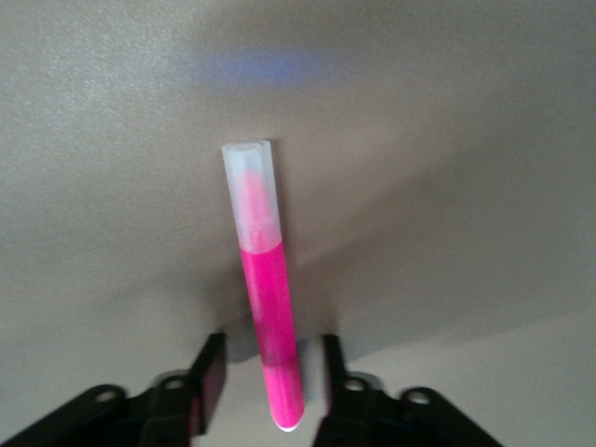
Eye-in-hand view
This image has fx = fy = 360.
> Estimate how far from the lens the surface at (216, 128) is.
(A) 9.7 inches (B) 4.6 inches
B
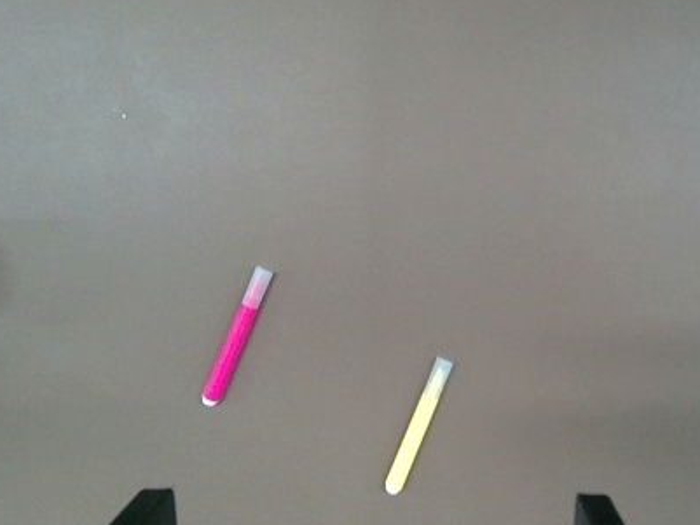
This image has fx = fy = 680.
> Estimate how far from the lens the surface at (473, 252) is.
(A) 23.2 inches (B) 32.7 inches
A
